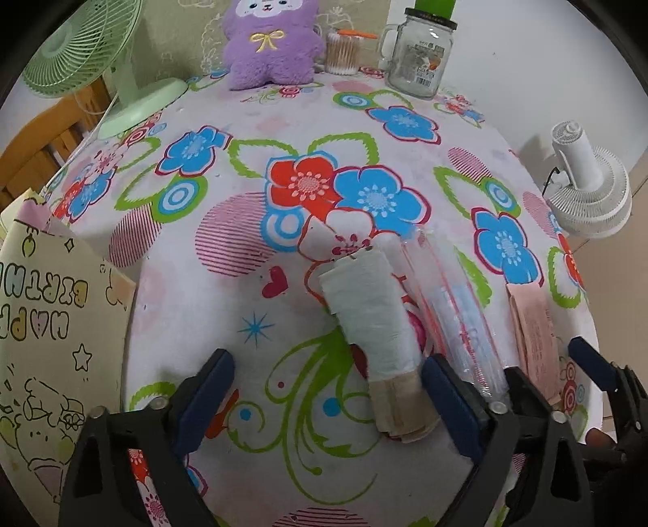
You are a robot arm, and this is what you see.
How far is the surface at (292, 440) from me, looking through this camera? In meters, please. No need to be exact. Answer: Roughly 0.10 m
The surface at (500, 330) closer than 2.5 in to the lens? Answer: No
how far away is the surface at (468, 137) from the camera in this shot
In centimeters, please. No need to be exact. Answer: Roughly 23 cm
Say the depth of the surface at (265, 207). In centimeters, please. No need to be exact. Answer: Roughly 15 cm
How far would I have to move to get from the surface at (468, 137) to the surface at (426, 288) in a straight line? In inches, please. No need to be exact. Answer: Roughly 9 in
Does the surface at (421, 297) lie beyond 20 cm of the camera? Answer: No
